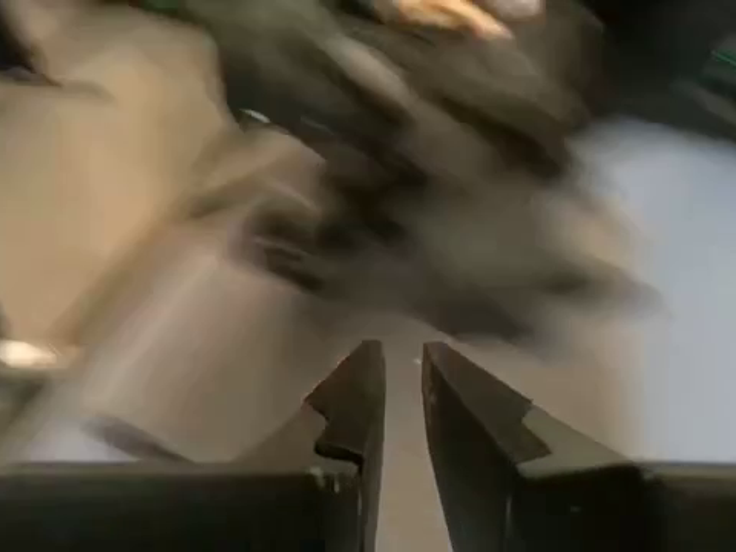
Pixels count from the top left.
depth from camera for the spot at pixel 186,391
roughly 8.3 inches
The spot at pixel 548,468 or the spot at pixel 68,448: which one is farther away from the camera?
the spot at pixel 68,448
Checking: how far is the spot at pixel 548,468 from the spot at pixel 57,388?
roughly 8.4 inches
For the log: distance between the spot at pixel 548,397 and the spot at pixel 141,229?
roughly 8.7 inches
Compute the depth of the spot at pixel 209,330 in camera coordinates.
roughly 9.1 inches
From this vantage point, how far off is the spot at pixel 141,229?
roughly 10.4 inches
